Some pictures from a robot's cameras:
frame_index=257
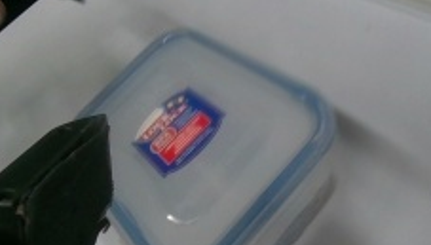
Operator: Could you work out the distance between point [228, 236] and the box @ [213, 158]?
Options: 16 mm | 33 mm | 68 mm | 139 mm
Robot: 33 mm
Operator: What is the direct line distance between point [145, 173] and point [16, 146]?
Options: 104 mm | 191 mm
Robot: 191 mm
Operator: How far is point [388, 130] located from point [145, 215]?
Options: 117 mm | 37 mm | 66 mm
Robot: 117 mm
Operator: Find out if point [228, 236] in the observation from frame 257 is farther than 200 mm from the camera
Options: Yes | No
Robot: No
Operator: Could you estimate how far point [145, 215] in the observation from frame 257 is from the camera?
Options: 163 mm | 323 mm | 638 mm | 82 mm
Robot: 163 mm
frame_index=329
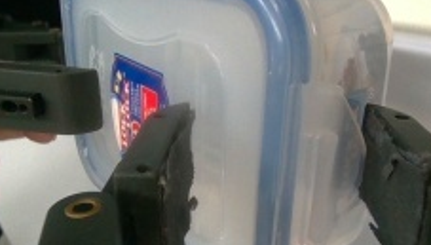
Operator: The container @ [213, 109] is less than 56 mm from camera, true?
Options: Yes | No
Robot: No
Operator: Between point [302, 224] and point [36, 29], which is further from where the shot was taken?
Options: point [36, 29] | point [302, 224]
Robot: point [36, 29]
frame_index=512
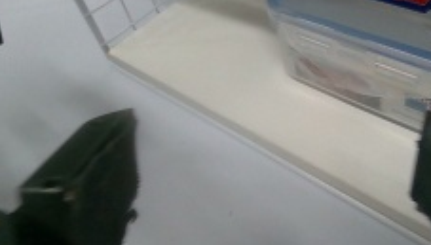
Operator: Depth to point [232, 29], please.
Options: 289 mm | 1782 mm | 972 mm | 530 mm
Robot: 289 mm
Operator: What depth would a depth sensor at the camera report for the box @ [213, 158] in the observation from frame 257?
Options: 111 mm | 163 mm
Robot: 163 mm
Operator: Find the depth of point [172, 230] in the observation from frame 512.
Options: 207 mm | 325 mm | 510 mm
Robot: 207 mm
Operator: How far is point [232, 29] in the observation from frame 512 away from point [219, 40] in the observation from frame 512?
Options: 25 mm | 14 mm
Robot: 14 mm
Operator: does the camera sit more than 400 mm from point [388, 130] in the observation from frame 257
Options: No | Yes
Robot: No
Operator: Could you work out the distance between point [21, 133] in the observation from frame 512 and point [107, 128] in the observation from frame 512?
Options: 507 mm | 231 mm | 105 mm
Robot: 231 mm
